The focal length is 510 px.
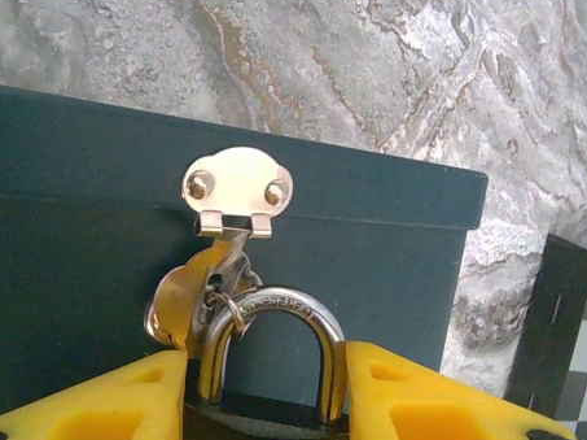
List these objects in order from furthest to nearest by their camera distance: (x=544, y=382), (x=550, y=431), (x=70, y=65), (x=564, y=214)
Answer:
(x=564, y=214), (x=544, y=382), (x=70, y=65), (x=550, y=431)

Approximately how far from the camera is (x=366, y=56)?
0.278m

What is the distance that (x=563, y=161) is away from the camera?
43.3 cm

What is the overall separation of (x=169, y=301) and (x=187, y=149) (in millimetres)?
29

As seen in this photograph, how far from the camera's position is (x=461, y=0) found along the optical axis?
31.9cm

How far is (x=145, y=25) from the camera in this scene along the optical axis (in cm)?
20.1

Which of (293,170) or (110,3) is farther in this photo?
(110,3)

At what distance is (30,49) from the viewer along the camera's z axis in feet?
0.579

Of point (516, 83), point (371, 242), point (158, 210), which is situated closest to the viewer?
point (158, 210)

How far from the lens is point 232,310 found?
0.087 meters

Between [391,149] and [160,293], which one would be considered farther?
[391,149]

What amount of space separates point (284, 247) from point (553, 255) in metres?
0.386

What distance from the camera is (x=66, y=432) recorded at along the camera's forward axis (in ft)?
0.223

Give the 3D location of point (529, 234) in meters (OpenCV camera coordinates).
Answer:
(0.186, 0.011, 0.418)

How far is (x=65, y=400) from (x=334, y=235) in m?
0.064

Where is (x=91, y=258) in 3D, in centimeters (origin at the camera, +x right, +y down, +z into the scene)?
(-3.7, 0.7, 9.1)

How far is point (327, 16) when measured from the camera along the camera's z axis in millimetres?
257

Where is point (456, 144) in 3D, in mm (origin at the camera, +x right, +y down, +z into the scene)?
(107, -50, 341)

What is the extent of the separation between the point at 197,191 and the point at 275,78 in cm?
17.0

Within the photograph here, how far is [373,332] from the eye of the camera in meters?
0.131

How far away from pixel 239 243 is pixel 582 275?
0.394m

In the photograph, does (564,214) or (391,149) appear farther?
(564,214)
